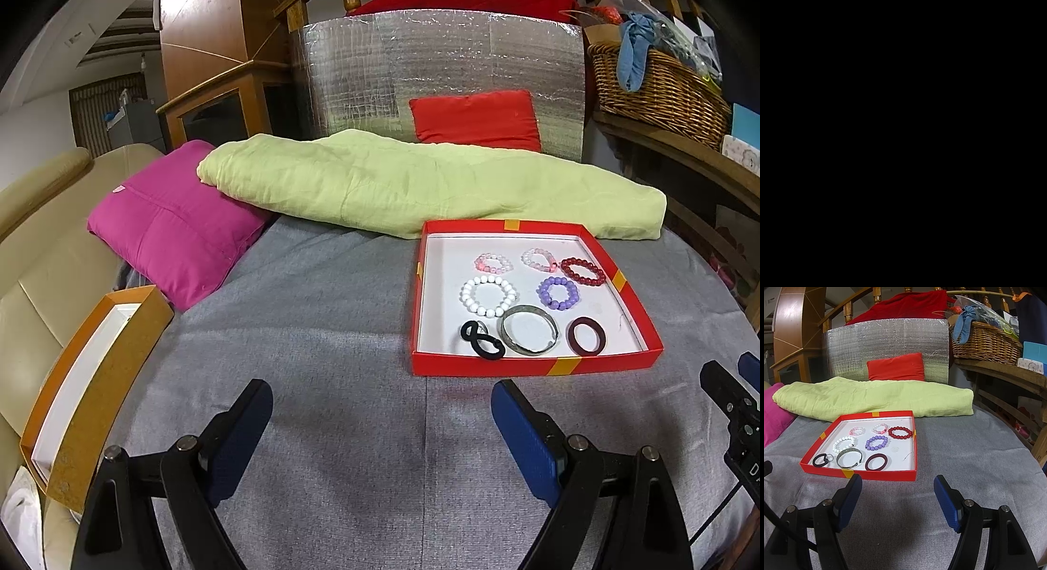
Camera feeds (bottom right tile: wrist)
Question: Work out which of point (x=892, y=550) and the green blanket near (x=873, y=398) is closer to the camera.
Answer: Point (x=892, y=550)

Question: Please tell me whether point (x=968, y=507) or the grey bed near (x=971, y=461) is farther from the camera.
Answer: The grey bed near (x=971, y=461)

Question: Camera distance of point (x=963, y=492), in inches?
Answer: Around 8.1in

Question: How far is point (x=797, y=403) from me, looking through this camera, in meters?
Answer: Around 0.413m

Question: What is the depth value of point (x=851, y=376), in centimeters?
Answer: Around 97.8cm

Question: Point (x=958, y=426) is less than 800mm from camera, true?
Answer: Yep

